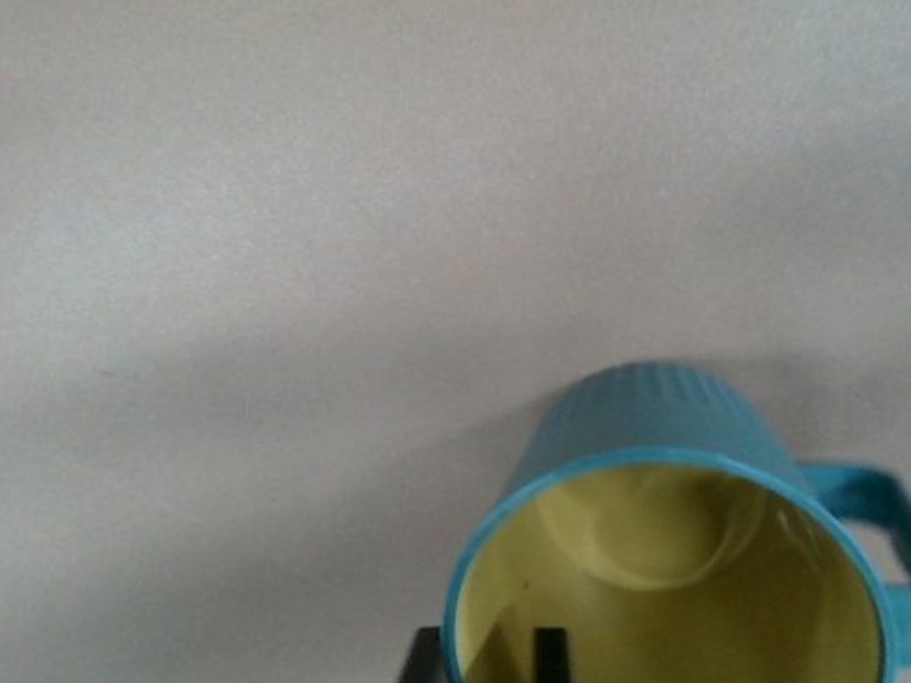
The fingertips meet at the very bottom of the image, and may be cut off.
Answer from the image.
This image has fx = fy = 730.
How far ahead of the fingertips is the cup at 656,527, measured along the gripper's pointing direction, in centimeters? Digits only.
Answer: 5.4
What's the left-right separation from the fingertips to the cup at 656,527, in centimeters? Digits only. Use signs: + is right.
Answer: +4.6
